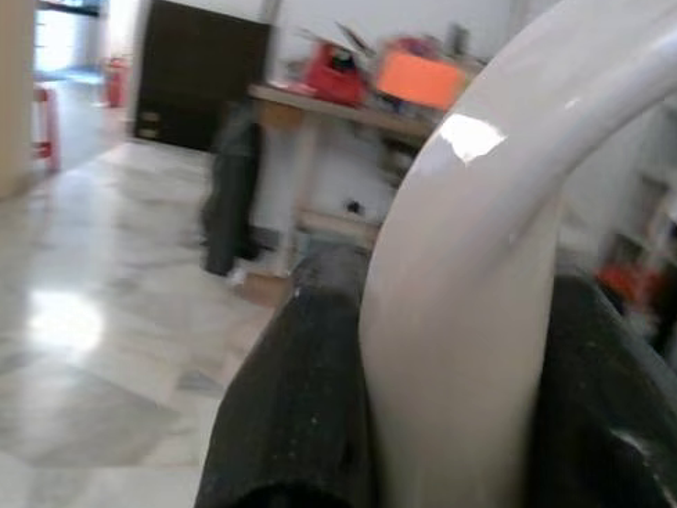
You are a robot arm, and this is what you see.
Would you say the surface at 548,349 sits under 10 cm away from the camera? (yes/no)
yes
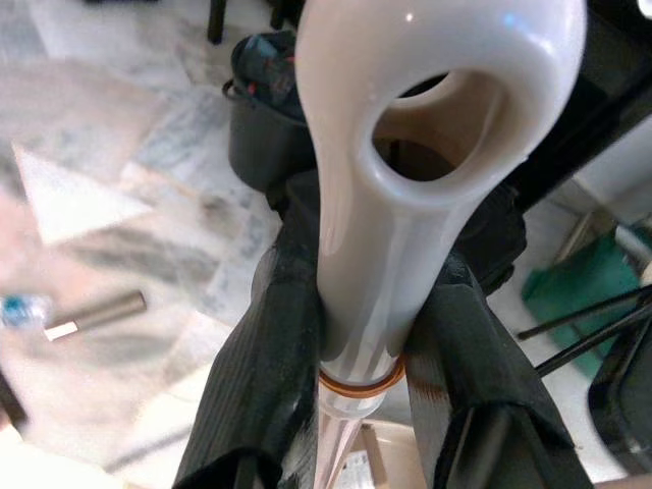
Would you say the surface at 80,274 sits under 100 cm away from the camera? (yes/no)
yes
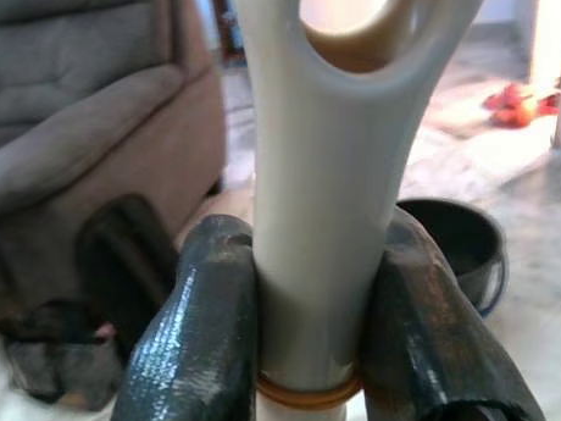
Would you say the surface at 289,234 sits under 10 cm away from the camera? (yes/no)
yes
